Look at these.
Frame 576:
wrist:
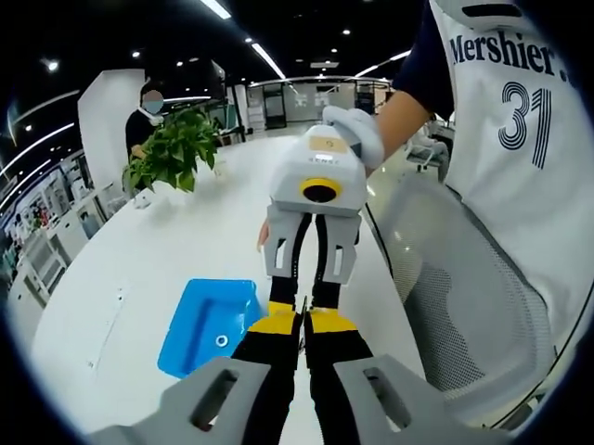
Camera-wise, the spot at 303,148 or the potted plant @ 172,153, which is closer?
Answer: spot at 303,148
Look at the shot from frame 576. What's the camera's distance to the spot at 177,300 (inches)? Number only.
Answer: 11.9
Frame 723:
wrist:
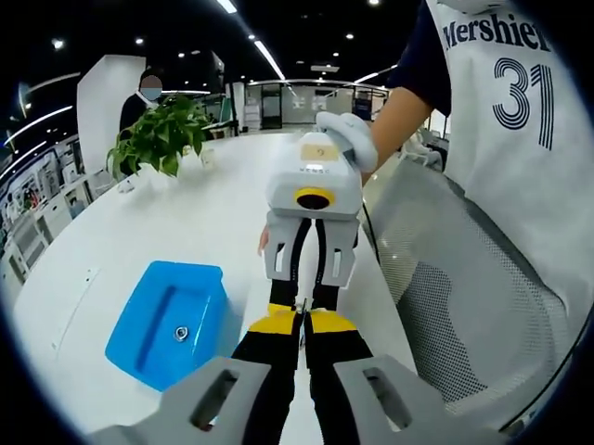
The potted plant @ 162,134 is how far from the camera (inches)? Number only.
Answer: 16.4
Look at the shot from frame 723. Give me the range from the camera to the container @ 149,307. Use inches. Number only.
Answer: 7.6
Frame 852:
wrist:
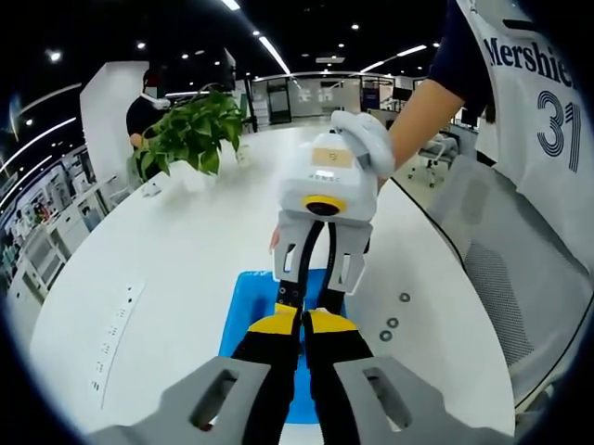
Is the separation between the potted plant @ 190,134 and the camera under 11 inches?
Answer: nope
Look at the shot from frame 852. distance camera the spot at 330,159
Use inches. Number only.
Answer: 4.7
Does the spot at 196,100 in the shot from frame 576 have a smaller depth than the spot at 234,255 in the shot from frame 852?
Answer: nope
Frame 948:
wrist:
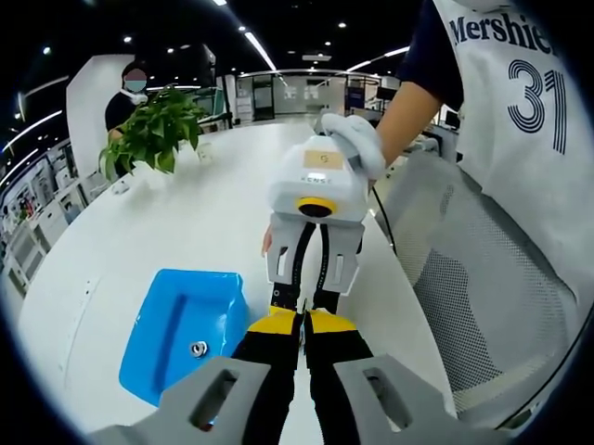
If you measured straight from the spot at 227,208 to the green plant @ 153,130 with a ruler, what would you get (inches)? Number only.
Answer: 12.6
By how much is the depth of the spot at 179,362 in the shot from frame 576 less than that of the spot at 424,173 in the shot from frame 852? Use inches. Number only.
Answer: 86.1
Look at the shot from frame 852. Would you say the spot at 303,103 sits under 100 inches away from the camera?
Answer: nope
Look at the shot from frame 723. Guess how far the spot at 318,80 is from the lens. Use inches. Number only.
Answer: 199.0
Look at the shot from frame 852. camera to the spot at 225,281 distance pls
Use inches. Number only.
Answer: 11.1
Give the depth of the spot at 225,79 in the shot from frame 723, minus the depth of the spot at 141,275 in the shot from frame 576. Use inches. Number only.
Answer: 45.6
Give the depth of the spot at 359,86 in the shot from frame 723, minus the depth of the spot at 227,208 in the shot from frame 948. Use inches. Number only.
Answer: 177.6
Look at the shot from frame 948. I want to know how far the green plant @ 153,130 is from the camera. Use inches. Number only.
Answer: 14.7
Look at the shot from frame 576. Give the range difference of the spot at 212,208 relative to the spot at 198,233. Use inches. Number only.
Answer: 4.5
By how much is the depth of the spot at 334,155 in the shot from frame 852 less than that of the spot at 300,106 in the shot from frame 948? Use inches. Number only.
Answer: 211.3
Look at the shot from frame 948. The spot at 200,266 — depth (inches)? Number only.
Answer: 11.1
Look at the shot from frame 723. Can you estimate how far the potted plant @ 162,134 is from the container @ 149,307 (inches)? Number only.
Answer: 18.4
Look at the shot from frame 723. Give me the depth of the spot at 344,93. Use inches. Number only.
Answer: 204.0
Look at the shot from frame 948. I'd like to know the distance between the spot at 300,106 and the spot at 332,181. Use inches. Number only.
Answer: 257.7
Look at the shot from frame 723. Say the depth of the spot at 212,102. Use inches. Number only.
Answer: 199.0
